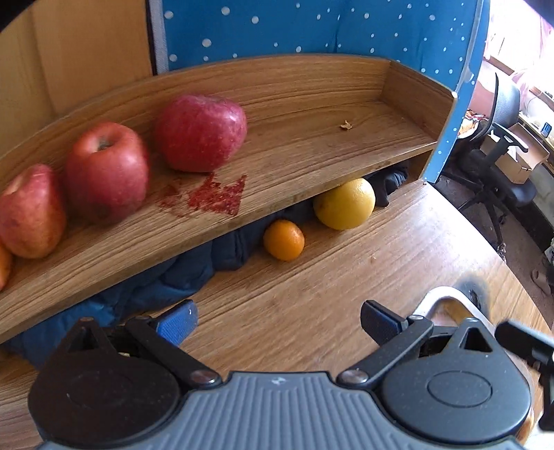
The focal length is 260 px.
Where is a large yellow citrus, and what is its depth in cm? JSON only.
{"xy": [345, 207], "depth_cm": 22.1}
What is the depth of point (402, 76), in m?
0.26
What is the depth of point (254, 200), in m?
0.18
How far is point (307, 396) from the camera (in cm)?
5.3
